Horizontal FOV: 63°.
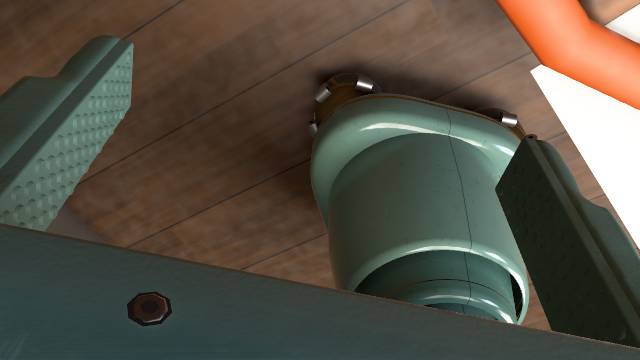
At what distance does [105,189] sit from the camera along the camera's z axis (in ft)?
4.680

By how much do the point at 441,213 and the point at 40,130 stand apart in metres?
0.771

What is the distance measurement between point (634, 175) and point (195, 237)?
123.8 centimetres

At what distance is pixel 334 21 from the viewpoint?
1.135 metres

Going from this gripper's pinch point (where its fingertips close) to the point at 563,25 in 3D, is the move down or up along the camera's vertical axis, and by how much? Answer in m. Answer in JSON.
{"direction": "up", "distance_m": 0.090}

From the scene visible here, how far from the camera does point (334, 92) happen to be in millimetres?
1100

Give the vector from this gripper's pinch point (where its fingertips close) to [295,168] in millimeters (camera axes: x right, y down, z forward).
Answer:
(-66, -13, 1215)

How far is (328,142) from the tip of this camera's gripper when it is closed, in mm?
867

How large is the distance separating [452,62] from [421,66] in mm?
69

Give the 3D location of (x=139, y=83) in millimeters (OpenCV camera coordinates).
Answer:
(-423, -226, 1236)

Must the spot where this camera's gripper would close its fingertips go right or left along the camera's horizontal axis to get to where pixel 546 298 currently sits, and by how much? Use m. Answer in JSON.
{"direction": "right", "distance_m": 0.050}

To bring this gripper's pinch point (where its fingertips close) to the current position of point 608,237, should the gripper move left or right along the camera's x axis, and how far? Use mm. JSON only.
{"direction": "right", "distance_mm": 62}

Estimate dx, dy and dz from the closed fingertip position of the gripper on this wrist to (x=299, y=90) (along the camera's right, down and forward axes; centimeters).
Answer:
(-5.0, -19.2, 108.3)

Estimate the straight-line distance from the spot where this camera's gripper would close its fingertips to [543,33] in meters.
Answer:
0.281

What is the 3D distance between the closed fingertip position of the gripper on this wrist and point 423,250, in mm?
673

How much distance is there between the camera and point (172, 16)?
1.139m

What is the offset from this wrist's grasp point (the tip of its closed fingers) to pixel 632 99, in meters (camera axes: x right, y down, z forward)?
(0.235, -0.044, 0.249)

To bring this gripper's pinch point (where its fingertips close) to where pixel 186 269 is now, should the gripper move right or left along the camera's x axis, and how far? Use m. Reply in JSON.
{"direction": "left", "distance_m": 0.019}

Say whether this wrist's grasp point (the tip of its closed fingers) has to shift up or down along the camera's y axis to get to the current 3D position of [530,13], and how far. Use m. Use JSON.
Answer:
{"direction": "up", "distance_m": 0.097}

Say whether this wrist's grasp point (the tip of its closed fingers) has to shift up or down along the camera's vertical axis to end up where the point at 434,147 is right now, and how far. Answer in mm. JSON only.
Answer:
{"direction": "up", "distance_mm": 42}
